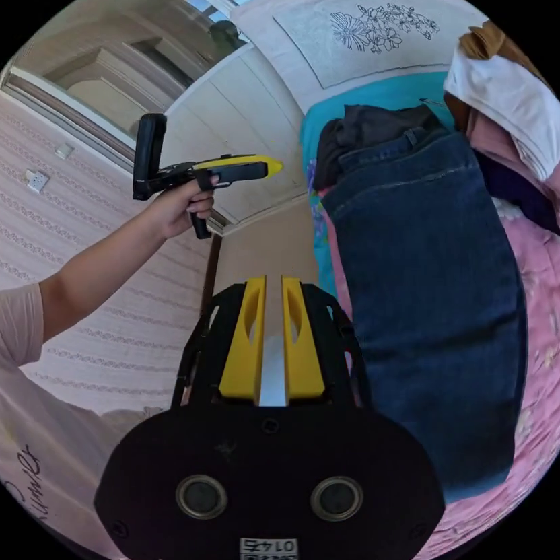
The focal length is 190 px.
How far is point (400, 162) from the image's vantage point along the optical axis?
0.207m

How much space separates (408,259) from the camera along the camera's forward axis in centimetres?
19.1

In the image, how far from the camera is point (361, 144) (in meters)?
0.260

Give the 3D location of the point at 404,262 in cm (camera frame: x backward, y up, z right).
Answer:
(-19.5, 2.0, 14.7)

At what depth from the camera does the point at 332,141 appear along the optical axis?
1.030ft

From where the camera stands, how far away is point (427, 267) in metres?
0.170

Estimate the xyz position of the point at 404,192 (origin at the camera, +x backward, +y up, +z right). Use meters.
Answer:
(-0.201, 0.113, 0.165)

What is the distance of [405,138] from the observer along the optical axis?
0.202 m

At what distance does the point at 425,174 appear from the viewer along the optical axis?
0.183 m

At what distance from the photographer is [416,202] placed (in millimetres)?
189

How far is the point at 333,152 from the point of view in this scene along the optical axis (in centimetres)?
31.5
